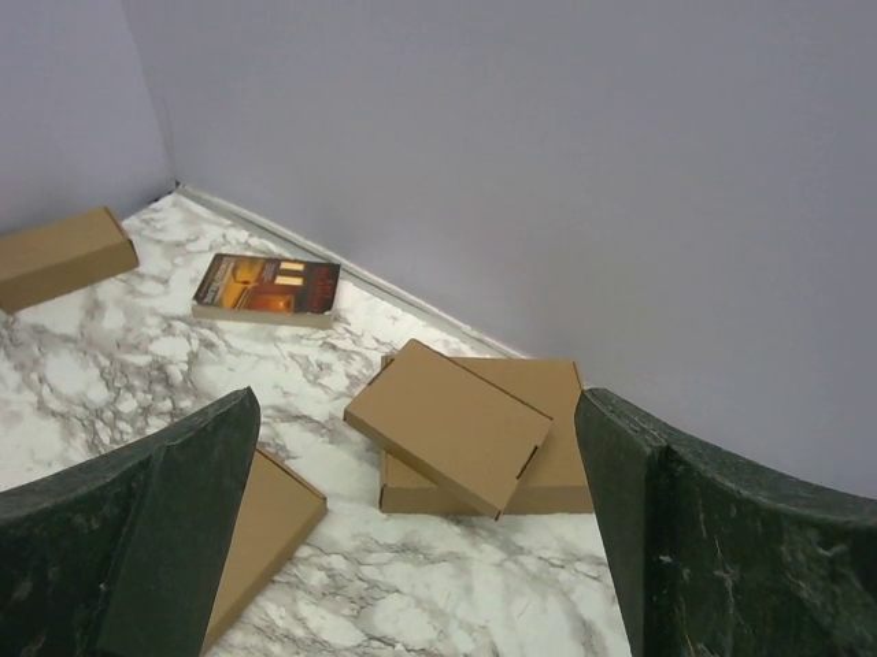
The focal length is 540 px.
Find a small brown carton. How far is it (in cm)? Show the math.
Position in the image: (62, 256)
Endpoints: (48, 223), (72, 292)
Span in pixels = sqrt((72 - 48)**2 + (292 - 223)**2) = 73 px
Real span ~ 10.9 cm
Distance = focal length * real span / span in pixels = 540 * 10.9 / 73 = 80.6 cm
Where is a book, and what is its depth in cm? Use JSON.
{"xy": [267, 285], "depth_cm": 80.8}
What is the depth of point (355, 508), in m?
0.62
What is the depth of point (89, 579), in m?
0.08
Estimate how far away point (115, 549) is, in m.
0.08
